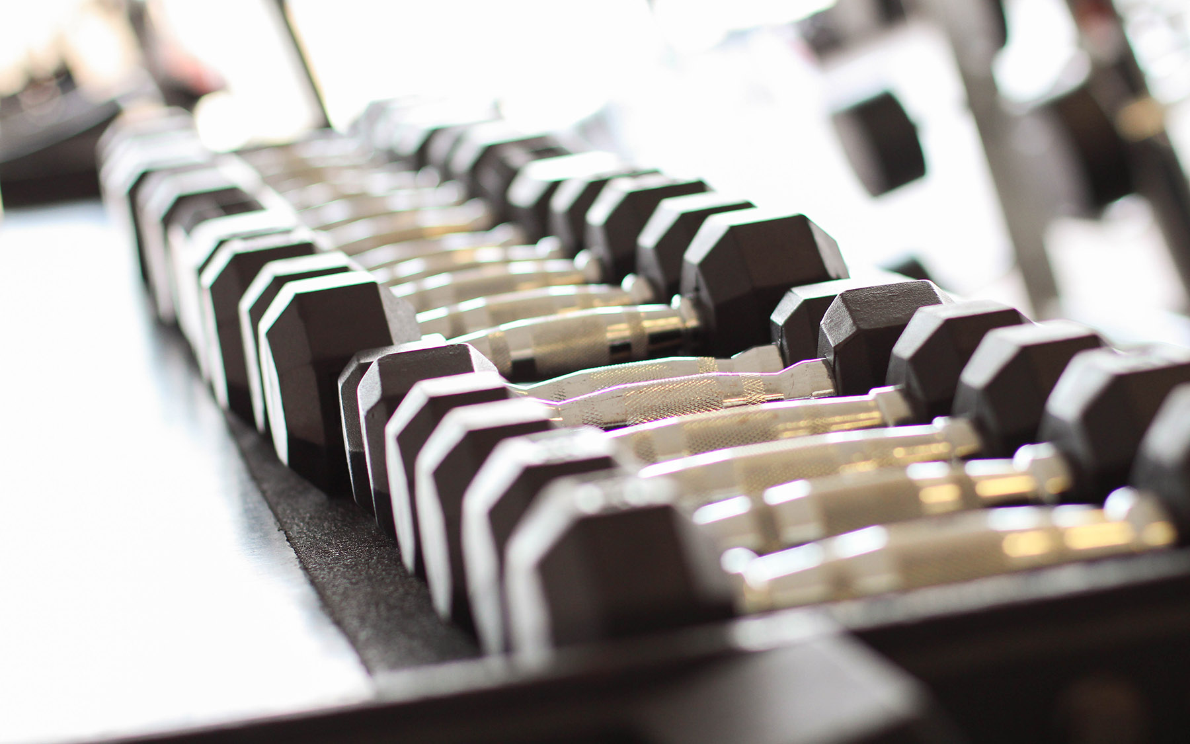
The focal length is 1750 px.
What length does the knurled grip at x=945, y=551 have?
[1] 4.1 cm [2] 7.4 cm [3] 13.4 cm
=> 3
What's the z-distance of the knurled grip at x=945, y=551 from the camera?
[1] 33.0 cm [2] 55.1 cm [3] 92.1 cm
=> 2
